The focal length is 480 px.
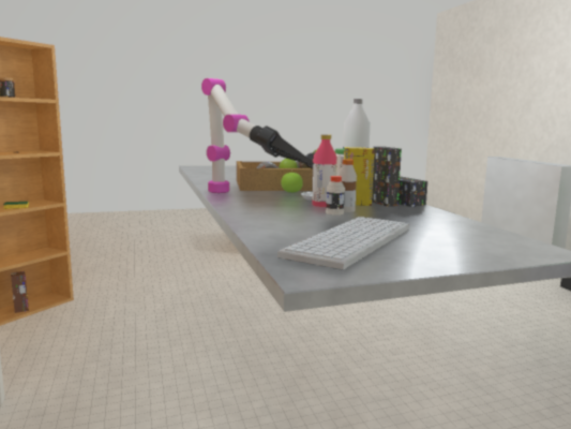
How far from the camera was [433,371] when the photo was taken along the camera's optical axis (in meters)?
2.133

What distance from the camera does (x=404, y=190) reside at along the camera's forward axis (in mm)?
1383

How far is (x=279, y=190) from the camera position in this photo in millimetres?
1622

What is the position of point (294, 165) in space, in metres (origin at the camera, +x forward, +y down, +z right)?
(1.675, -0.172, 0.032)

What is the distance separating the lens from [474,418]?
179.0 cm

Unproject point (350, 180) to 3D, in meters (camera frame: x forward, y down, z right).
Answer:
(1.261, -0.091, 0.175)

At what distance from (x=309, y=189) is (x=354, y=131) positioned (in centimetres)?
25.2

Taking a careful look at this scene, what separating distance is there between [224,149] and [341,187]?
1.566ft

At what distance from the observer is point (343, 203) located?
4.076 ft

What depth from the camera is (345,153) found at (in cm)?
134.9

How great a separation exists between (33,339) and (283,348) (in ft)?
4.050

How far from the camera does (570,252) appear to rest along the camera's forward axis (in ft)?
2.972

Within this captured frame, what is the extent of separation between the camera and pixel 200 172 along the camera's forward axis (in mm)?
2103

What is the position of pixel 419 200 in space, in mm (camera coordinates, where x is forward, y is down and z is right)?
(1384, -44, 396)

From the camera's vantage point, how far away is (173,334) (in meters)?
2.526

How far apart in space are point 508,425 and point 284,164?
4.232 feet

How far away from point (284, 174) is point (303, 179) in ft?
0.225

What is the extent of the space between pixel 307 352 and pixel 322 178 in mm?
1256
